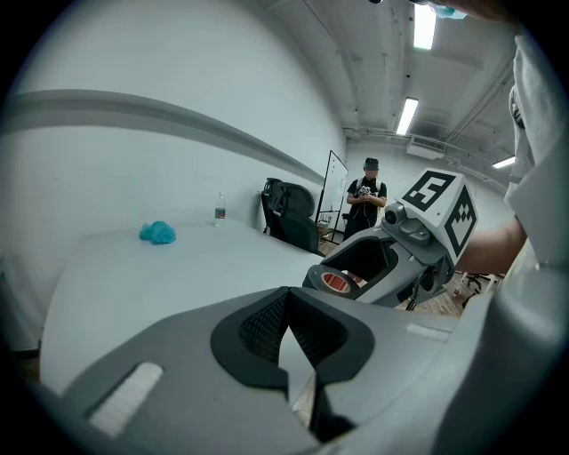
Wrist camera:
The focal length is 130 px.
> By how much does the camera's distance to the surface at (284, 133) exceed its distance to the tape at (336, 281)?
1208 mm.
